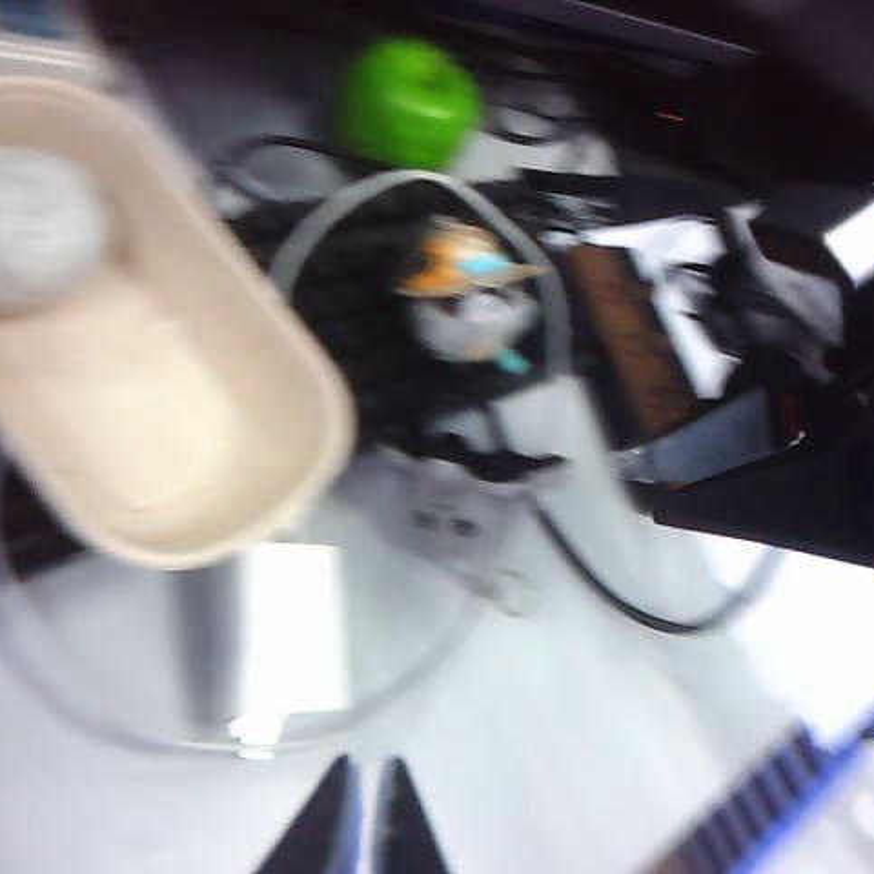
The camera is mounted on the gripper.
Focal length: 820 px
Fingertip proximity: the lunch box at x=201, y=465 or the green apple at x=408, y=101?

The lunch box.

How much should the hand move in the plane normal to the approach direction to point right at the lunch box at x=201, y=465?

Left: 9.4 cm, down: 9.2 cm.

